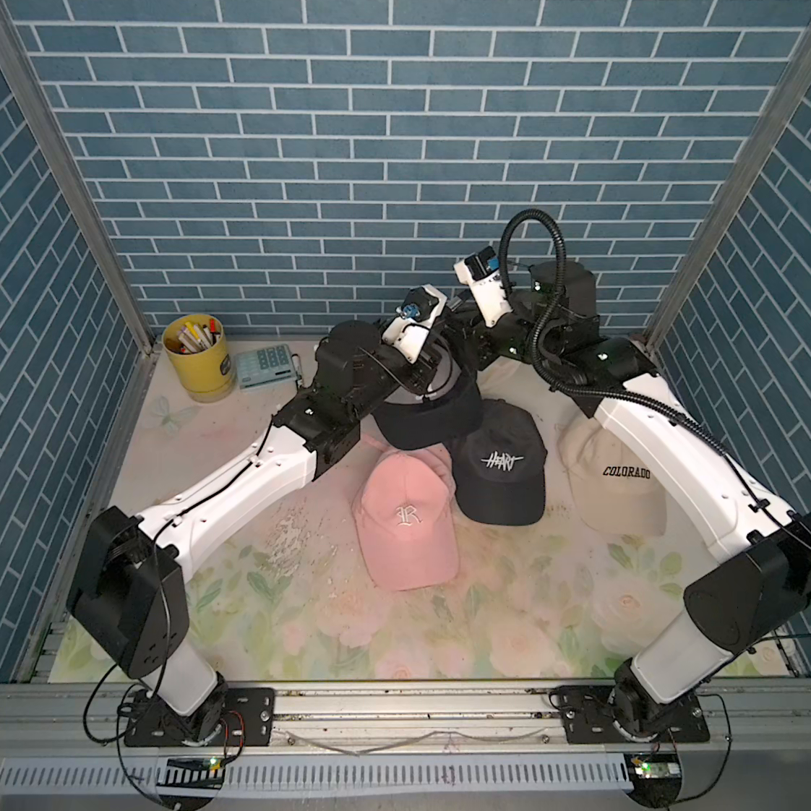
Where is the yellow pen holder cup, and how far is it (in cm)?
(196, 345), 107.8 cm
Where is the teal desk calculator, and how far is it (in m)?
(256, 368), 1.149 m
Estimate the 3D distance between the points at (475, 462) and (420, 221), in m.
0.47
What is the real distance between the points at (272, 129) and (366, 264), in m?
0.32
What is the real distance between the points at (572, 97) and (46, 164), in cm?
88.7
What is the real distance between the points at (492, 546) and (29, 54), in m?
1.07
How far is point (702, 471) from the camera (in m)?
0.48
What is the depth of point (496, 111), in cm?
87.6
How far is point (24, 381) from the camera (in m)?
0.84
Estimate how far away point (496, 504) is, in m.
0.97
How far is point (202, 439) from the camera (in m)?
1.06
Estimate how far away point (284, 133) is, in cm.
90.2
